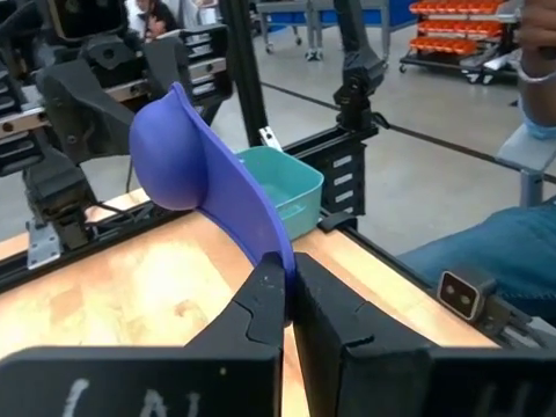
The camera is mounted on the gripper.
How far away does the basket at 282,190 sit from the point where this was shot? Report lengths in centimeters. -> Maybe 66.8 centimeters.
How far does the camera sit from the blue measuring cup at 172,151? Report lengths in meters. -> 0.139 meters, roughly.
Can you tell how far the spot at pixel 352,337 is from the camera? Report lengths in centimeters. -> Approximately 6.2 centimeters.
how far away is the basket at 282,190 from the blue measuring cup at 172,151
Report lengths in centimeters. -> Somewhere around 53.1 centimeters.
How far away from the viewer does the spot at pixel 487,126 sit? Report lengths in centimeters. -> It's roughly 263.9 centimeters from the lens.
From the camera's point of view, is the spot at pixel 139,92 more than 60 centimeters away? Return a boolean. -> false
